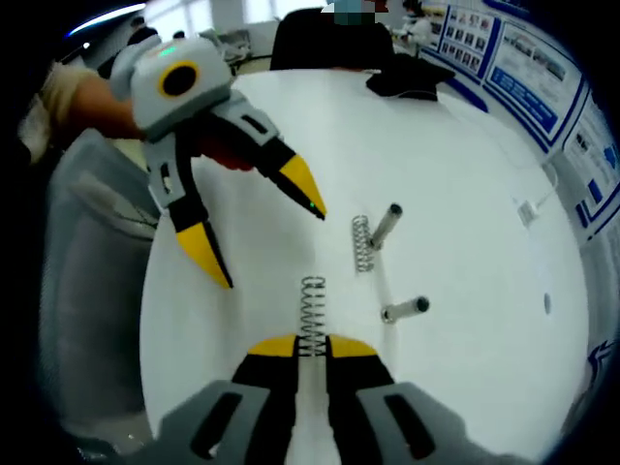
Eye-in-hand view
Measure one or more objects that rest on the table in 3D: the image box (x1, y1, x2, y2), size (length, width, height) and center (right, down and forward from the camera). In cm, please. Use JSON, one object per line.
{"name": "metal cylinder", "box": [381, 296, 430, 324], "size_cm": [1.4, 1.2, 5.8], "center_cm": [6.8, 5.8, 13.4]}
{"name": "metal cylinder", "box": [369, 203, 403, 251], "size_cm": [1.2, 1.2, 5.8], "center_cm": [6.3, -0.2, 16.7]}

